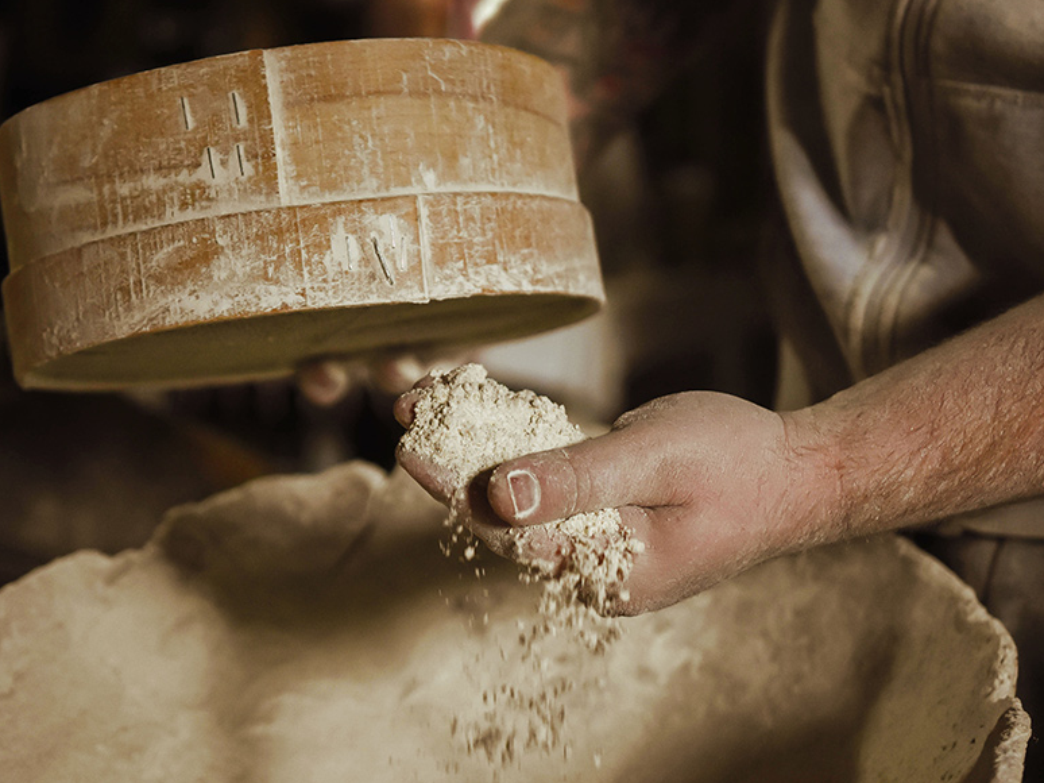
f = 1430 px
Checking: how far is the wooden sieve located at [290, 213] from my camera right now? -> 588 millimetres
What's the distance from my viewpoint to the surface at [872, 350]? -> 706 millimetres
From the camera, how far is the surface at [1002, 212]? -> 661 millimetres
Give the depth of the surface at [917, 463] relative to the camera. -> 561 millimetres
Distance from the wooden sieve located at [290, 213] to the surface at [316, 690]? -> 304 millimetres
